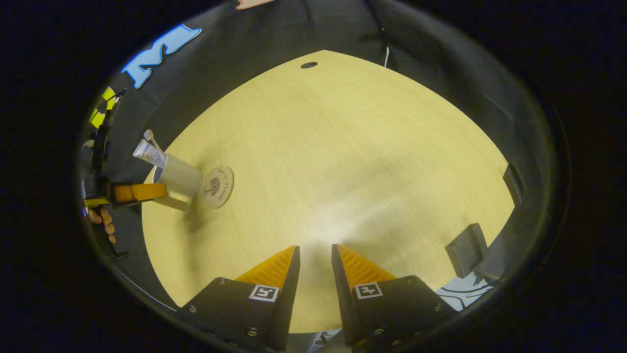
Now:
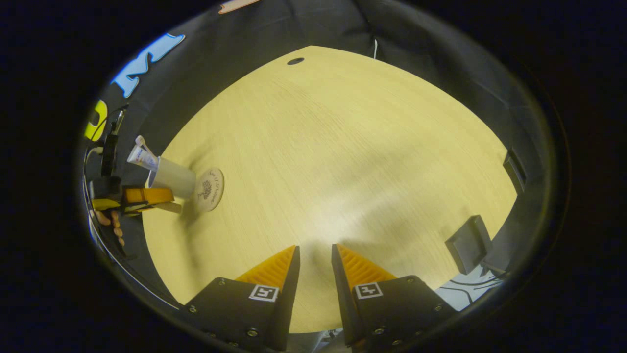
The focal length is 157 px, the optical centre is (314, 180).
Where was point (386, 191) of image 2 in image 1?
[392, 196]
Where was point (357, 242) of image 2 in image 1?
[358, 243]
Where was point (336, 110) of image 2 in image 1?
[348, 117]
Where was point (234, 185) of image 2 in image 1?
[244, 184]
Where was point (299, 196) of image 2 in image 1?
[309, 198]
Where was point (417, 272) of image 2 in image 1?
[417, 273]
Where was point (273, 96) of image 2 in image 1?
[286, 98]
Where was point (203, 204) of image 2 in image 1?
[209, 201]
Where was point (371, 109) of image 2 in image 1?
[382, 117]
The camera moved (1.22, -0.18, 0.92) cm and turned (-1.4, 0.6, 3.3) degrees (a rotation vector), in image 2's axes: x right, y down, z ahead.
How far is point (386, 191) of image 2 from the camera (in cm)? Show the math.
Same point in image 1: (392, 196)
Lens distortion: too large to triangulate
Depth by eye: about 17.3 cm
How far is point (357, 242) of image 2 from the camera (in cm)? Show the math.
Same point in image 1: (358, 243)
Lens distortion: too large to triangulate
Depth by eye: about 16.5 cm
